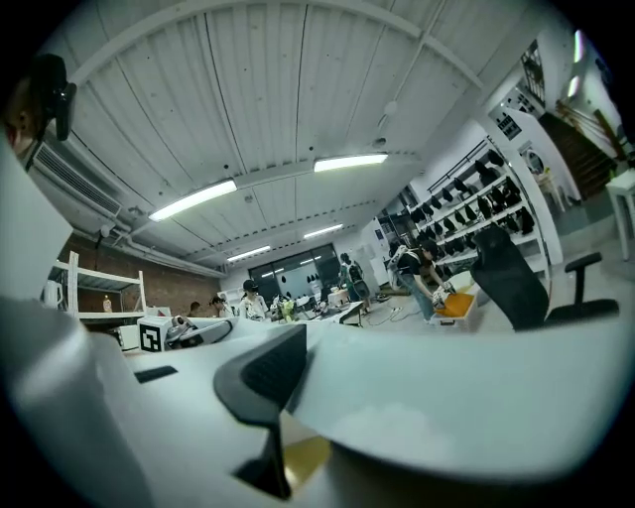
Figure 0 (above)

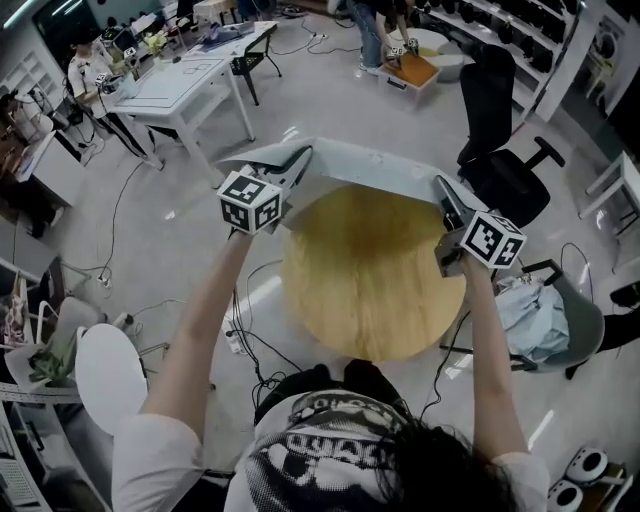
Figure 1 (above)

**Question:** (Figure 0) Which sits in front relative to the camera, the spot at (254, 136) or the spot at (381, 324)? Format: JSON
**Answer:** {"answer": "spot at (254, 136)"}

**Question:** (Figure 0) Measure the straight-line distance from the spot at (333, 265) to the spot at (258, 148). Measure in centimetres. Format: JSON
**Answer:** {"answer_cm": 361}

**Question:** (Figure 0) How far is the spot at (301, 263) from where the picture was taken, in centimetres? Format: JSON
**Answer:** {"answer_cm": 450}

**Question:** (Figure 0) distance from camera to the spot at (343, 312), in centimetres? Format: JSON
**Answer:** {"answer_cm": 204}

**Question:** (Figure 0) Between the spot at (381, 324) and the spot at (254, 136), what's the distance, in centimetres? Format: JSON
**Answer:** {"answer_cm": 352}

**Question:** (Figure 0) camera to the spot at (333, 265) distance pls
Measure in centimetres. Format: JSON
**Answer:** {"answer_cm": 450}

